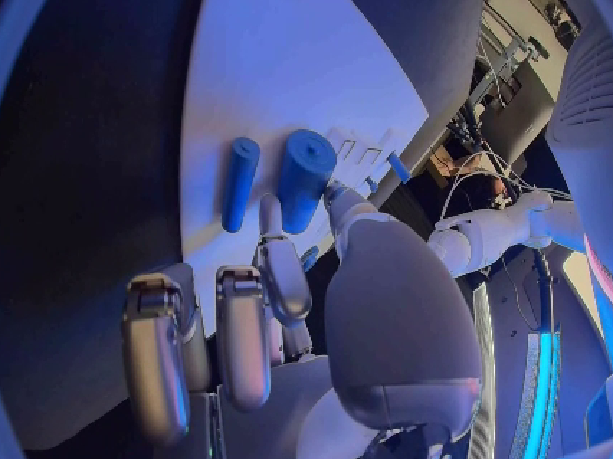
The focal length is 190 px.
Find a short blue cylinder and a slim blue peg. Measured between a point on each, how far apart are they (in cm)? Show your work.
Short blue cylinder: at (302, 180), depth ≈ 10.7 cm
Slim blue peg: at (239, 183), depth ≈ 9.2 cm
Gap in the image plane ≈ 3.2 cm
Depth gap = 10.7 − 9.2 = 1.5 cm
Total distance = √(gap in the image plane² + depth gap²) = √(3.2² + 1.5²) = 3.5 cm
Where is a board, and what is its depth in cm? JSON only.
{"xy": [278, 62], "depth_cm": 7.2}
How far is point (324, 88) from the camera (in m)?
0.102
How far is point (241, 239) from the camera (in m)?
0.161
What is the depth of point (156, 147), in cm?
6.2
